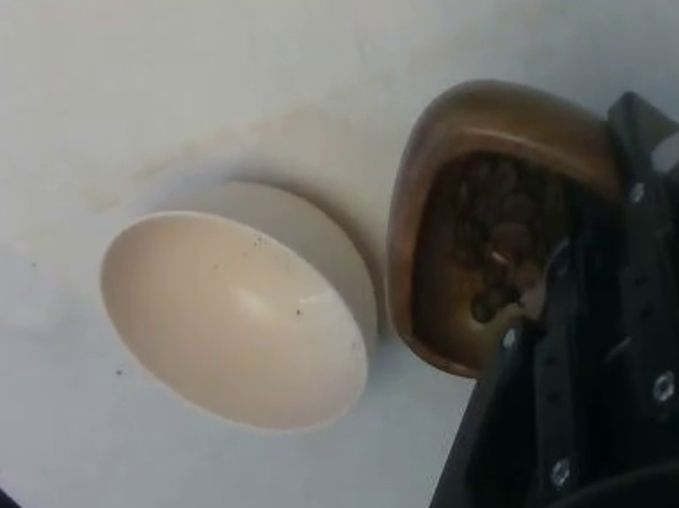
Does a 70 mm opening suffice to grasp the bowl seen at (240, 324) across its width? Write 1 for yes and 0 for no.

0

How far off is the bowl seen at (240, 324) from whoever took this picture, in millimetres?

501

